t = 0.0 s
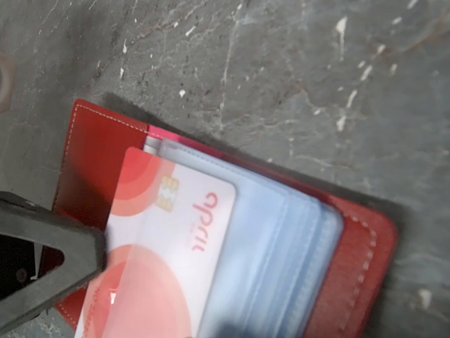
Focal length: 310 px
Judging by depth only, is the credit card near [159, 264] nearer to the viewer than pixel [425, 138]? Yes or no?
no
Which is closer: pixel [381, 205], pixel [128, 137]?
pixel [381, 205]
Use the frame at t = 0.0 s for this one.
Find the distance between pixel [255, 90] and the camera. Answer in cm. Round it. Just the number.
11
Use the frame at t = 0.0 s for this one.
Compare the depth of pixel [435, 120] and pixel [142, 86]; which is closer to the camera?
pixel [435, 120]
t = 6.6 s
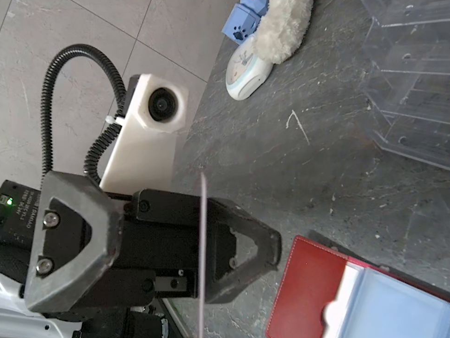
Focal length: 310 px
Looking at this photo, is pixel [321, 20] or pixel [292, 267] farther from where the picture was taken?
pixel [321, 20]
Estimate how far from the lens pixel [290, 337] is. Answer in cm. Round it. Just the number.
30
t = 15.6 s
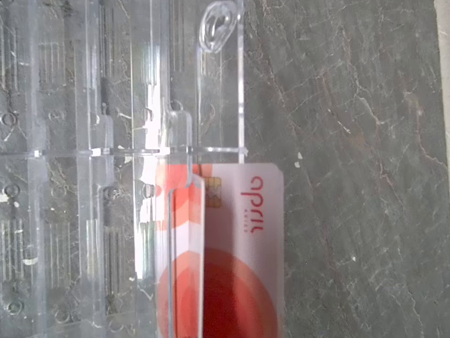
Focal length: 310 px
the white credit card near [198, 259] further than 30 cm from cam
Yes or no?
no
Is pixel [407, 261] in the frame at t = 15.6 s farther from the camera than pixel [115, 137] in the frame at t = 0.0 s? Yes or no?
yes
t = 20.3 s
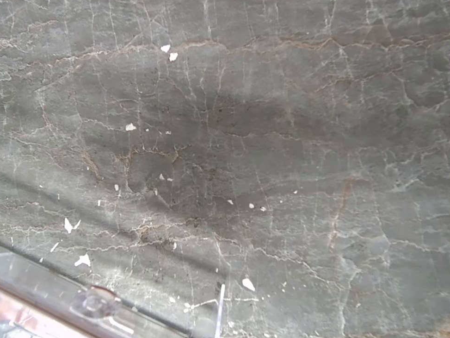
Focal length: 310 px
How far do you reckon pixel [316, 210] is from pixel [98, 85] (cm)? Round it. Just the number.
16
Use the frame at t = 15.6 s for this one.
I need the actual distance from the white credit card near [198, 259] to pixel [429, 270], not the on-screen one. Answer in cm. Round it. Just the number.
34
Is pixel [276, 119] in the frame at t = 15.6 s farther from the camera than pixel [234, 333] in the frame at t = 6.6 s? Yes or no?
no
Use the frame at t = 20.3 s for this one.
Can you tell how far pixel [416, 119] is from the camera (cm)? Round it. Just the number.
20
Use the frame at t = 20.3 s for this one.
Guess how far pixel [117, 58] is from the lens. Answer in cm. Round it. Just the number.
20
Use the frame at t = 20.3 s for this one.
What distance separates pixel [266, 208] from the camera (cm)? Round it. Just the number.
20
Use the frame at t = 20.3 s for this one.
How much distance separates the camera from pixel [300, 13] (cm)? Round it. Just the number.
20
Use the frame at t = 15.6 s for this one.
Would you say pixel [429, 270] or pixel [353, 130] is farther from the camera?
pixel [429, 270]
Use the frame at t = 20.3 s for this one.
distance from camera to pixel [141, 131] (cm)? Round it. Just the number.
20
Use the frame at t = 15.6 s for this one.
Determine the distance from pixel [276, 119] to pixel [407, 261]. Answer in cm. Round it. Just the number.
21
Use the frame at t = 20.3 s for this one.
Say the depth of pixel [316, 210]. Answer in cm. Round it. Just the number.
20
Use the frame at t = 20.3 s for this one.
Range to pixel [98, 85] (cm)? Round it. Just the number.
20
